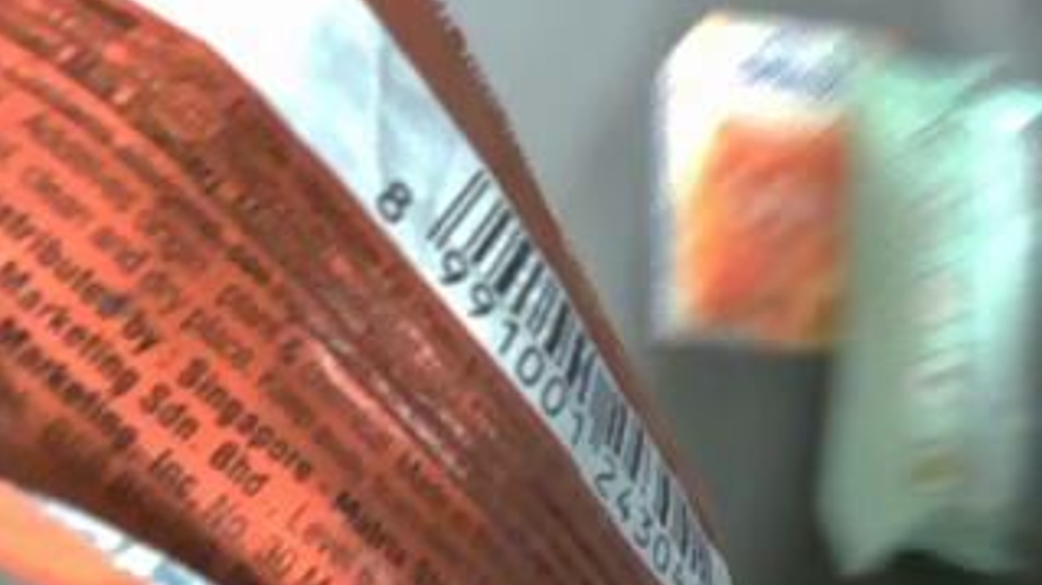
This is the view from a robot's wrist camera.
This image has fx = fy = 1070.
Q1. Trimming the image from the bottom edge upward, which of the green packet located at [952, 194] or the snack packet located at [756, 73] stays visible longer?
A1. the snack packet

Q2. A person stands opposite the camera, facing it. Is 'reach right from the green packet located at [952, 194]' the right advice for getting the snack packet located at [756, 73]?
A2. yes

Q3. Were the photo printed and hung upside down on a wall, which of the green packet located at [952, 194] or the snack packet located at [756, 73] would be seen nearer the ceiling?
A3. the green packet

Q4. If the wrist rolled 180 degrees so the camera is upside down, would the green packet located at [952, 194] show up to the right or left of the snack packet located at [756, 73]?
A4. left

